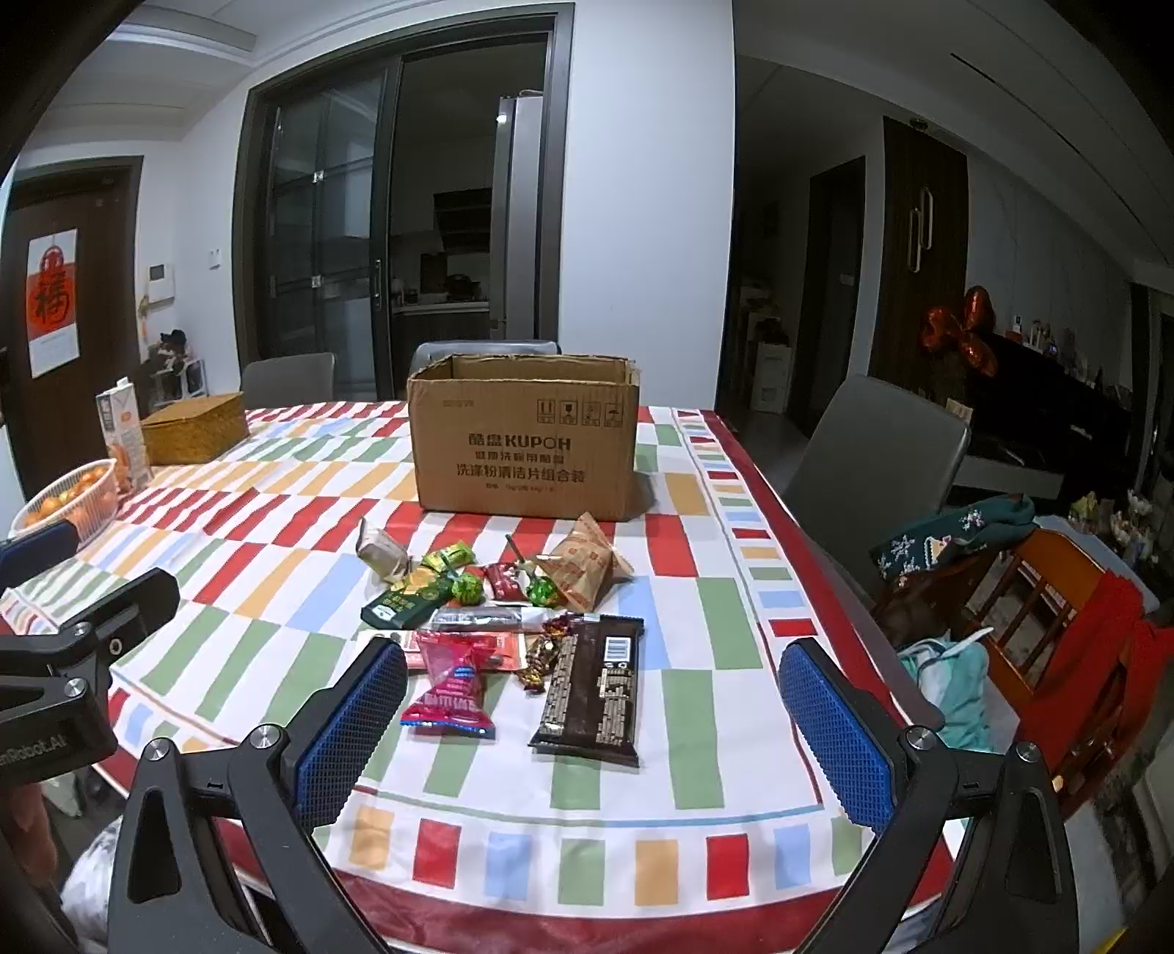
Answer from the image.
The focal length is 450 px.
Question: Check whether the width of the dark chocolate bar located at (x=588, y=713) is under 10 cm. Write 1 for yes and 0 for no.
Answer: 1

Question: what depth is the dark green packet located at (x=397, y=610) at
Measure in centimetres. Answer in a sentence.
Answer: Seen from the camera, the dark green packet located at (x=397, y=610) lies at a depth of 32.0 cm.

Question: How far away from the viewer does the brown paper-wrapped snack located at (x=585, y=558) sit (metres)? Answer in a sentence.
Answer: From where the picture was taken, the brown paper-wrapped snack located at (x=585, y=558) is about 0.354 m away.

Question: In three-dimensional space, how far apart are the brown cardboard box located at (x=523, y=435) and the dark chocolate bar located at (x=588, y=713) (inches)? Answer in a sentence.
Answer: The vector from the brown cardboard box located at (x=523, y=435) to the dark chocolate bar located at (x=588, y=713) has a length of 10.6 in.

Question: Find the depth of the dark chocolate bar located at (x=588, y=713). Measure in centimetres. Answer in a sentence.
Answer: Relative to the camera, the dark chocolate bar located at (x=588, y=713) sits at a depth of 24.9 cm.

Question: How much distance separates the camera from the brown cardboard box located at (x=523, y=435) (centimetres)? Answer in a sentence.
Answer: Seen from the camera, the brown cardboard box located at (x=523, y=435) lies at a depth of 42.9 cm.

